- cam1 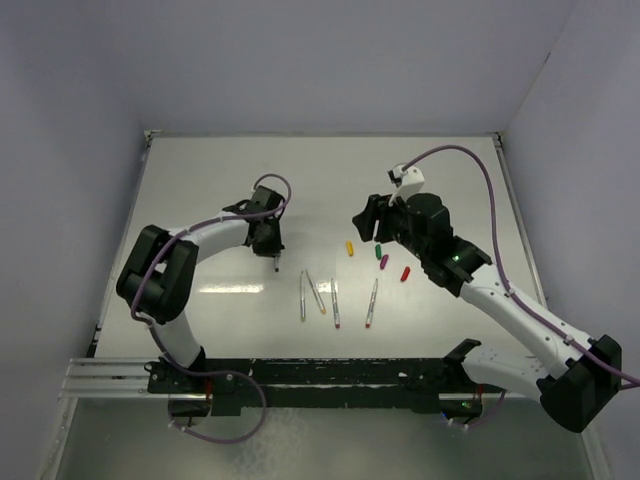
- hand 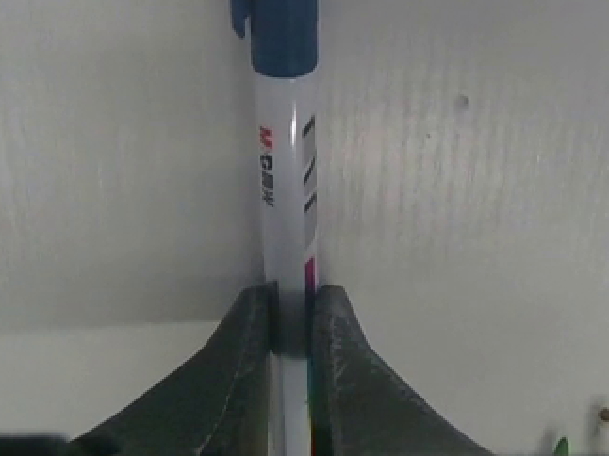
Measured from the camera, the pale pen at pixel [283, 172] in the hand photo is 129mm away.
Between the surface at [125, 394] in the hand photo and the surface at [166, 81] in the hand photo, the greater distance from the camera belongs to the surface at [125, 394] in the hand photo.
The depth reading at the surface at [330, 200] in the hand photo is 143mm.
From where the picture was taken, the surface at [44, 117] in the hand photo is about 126mm away.
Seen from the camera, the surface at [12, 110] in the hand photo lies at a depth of 125mm.
